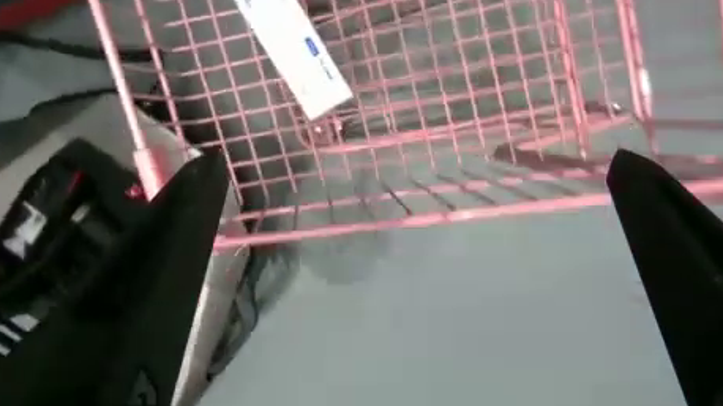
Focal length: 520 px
Give me the range from the camera to point [22, 78].
[A] 1101 millimeters [B] 729 millimeters
Answer: [A]
Find the real distance, not the image one, between point [228, 335] and point [22, 78].
[A] 701 millimeters [B] 1505 millimeters
Answer: [A]
So how far away from us is point [112, 119] in this picture?
[A] 858 millimeters [B] 388 millimeters [C] 577 millimeters [D] 261 millimeters
Answer: [A]
If I drew a straight line from point [491, 302] to point [33, 198], how long would it be?
[A] 1439 millimeters [B] 872 millimeters
Answer: [B]
